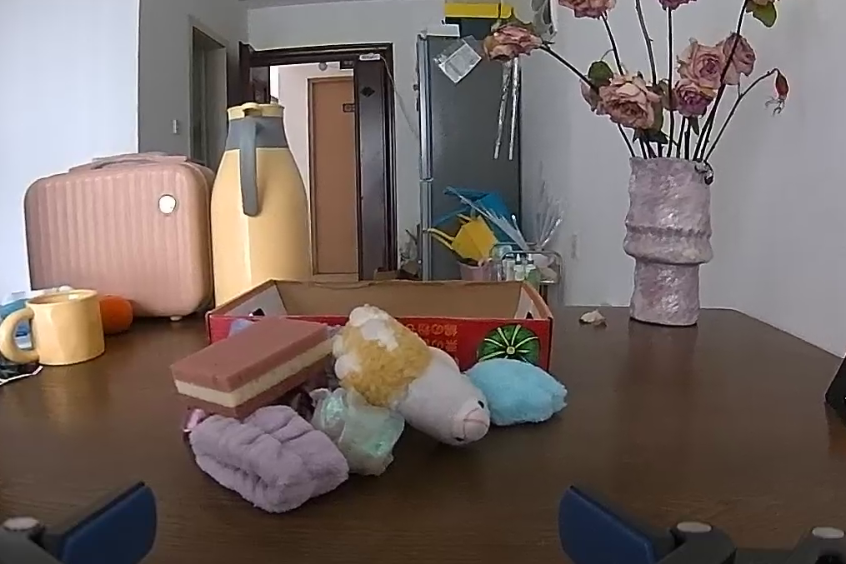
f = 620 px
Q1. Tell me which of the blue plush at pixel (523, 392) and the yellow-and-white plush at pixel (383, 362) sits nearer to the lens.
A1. The yellow-and-white plush

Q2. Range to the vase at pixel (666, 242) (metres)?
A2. Roughly 0.784 metres

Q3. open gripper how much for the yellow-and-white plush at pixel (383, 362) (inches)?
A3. Roughly 2.0 inches

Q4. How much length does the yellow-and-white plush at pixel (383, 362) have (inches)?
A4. Roughly 4.8 inches

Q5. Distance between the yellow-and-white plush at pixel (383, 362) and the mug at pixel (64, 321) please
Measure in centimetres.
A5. Roughly 45.7 centimetres

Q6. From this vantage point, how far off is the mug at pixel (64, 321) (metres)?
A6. Roughly 0.677 metres

